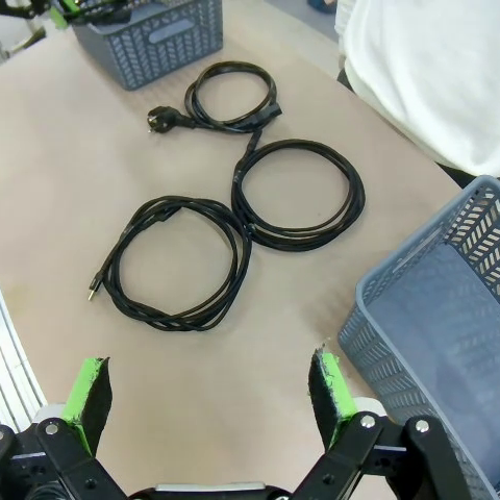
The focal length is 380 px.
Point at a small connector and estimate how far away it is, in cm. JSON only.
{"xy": [164, 119], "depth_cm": 50.5}
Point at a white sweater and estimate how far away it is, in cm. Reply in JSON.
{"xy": [453, 70], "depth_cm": 36.1}
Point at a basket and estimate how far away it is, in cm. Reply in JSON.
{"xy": [444, 333], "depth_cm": 36.6}
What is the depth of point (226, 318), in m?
0.406
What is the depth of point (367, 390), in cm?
35.7
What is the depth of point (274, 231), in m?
0.434
